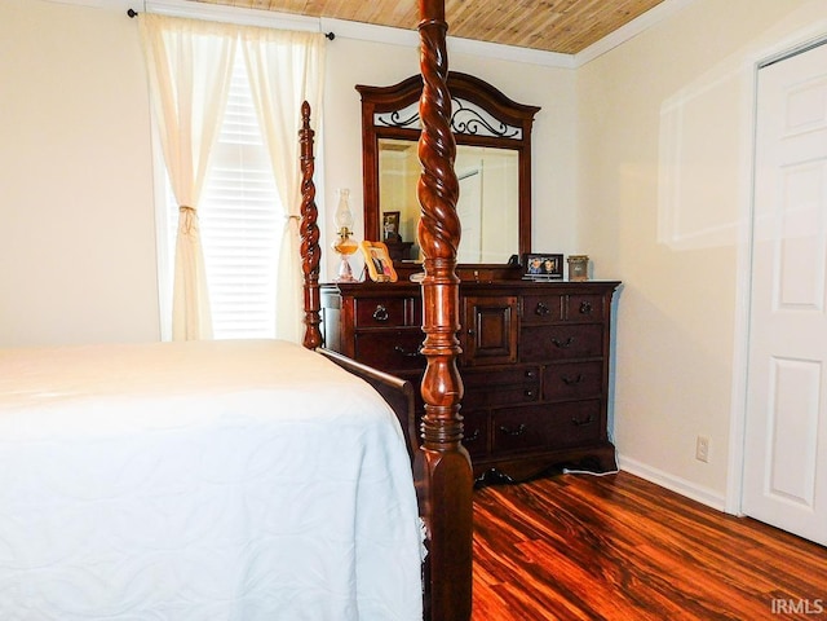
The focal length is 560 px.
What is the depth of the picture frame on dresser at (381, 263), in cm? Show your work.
Edge pixels: (371, 241), (384, 282)
Real span ≈ 23.4 cm
Span in the image = √((384 − 371)² + (282 − 241)²) = 43 px
Depth = focal length × real span / span in the image = 560 × 23.4 / 43 = 304.7 cm
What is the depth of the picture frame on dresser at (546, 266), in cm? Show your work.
Edge pixels: (523, 265), (564, 266)
Real span ≈ 25.9 cm
Span in the image = √((564 − 523)² + (266 − 265)²) = 41 px
Depth = focal length × real span / span in the image = 560 × 25.9 / 41 = 353.8 cm
